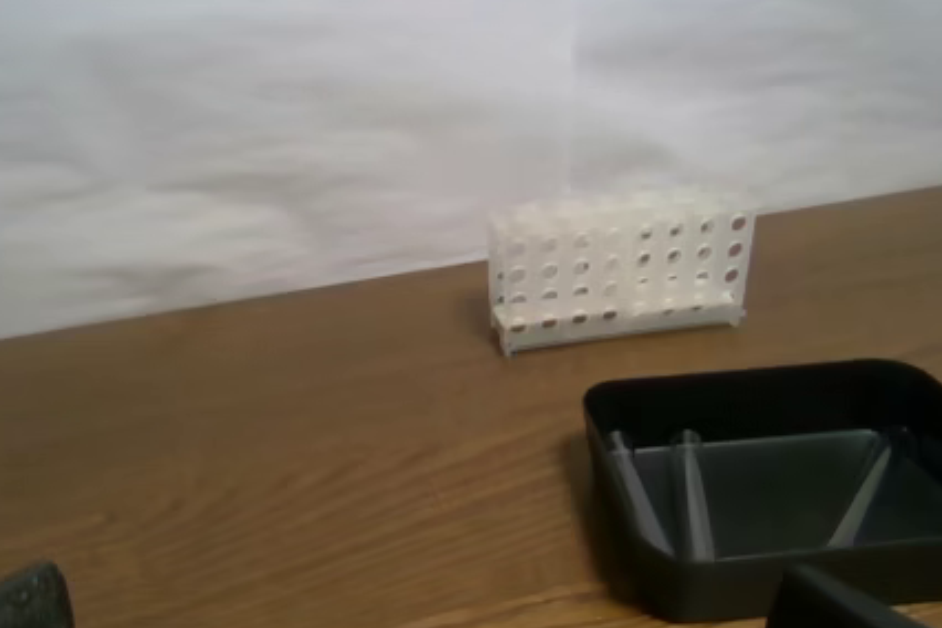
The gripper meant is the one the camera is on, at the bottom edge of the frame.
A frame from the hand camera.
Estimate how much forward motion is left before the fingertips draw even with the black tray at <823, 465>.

About 9.9 in

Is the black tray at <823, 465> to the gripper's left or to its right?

Right

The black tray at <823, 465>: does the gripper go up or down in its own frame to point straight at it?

Down

